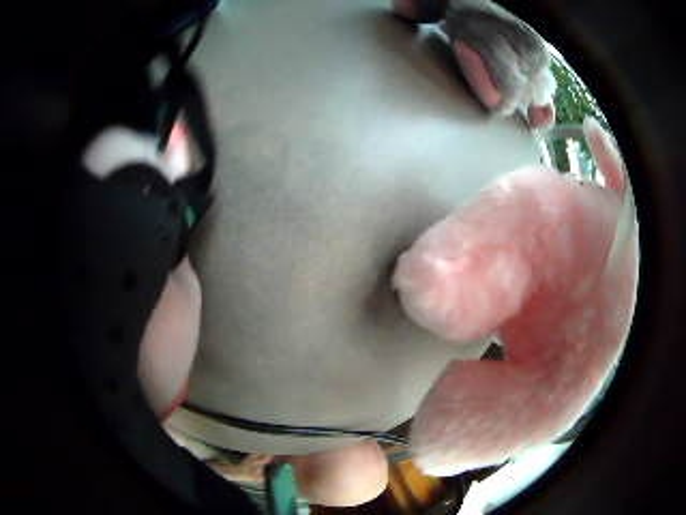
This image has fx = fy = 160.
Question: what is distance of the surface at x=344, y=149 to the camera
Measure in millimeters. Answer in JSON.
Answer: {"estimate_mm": 79}

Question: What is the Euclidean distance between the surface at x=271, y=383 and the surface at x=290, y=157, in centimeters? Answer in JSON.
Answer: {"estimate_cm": 12.1}

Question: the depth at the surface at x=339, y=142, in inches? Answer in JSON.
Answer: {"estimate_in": 3.1}

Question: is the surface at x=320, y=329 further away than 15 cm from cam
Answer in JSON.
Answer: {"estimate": false}

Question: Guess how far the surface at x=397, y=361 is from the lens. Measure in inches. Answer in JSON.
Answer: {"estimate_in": 2.9}

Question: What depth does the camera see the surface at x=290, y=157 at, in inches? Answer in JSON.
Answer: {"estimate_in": 3.0}

